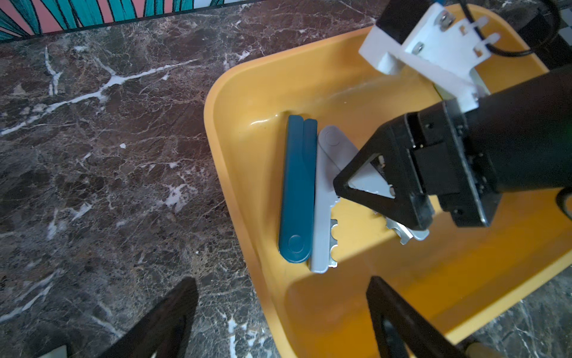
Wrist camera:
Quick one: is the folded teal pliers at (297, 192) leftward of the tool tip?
Nope.
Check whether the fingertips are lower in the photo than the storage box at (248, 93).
Yep.
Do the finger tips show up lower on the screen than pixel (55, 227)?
Yep.
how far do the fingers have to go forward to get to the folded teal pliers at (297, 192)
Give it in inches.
~4 in.
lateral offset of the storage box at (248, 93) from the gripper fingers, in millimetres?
33 mm to the left.
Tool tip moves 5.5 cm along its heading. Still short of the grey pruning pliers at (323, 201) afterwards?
Yep.
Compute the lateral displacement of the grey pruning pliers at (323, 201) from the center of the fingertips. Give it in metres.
0.04 m to the right.
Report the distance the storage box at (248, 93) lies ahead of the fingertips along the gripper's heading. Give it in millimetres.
~152 mm.
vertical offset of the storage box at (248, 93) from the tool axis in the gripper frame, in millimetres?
64 mm up.
